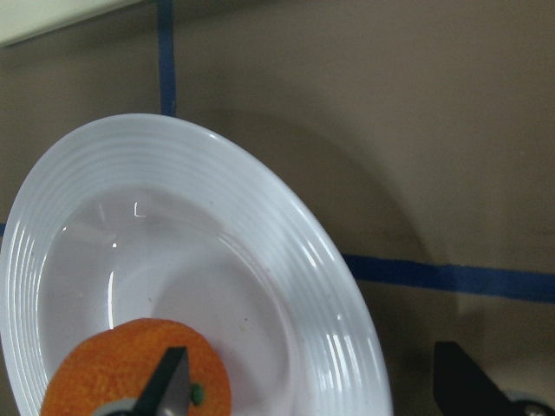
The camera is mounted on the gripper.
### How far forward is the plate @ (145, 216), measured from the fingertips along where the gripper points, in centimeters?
It's 3.6 cm.

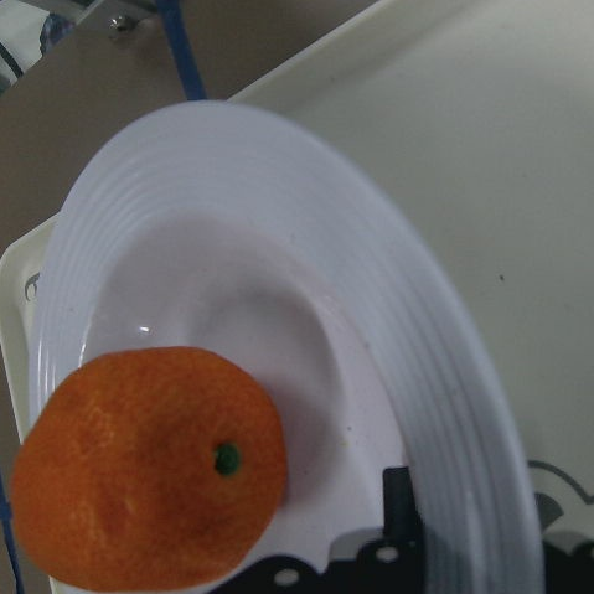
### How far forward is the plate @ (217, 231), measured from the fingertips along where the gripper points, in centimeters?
It's 4.5 cm.

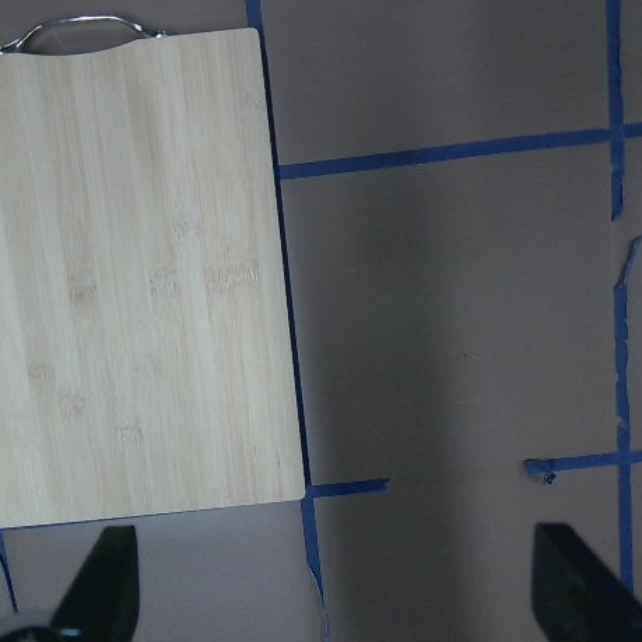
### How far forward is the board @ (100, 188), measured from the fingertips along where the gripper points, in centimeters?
It's 29.8 cm.

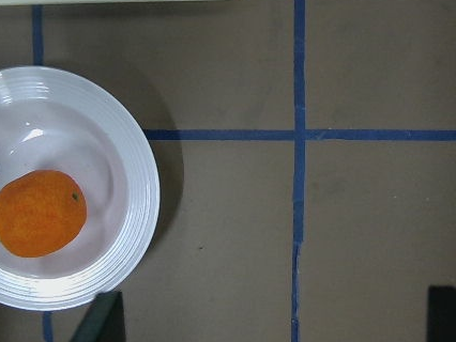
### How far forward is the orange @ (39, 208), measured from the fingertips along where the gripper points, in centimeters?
It's 25.1 cm.

